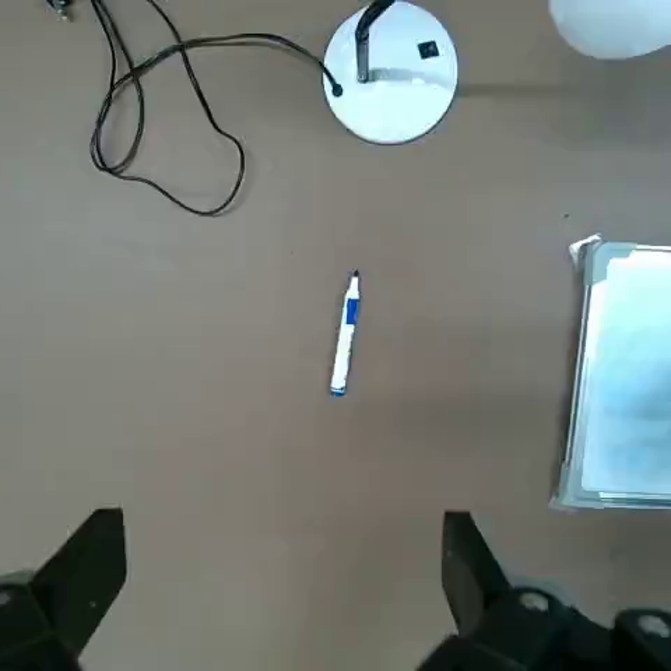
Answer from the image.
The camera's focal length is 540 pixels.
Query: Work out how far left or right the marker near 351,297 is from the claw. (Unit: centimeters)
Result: right: 4.0 centimeters
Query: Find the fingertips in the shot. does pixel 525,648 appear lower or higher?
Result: lower
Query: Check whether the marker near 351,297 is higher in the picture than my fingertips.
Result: yes
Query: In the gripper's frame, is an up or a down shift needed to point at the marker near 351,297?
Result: up
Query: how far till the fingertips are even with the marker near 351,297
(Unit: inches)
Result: 17.5 inches
